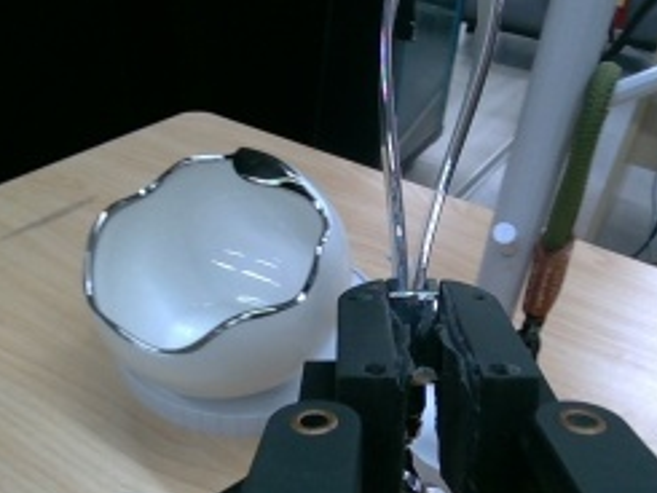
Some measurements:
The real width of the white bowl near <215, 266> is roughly 0.122 metres.
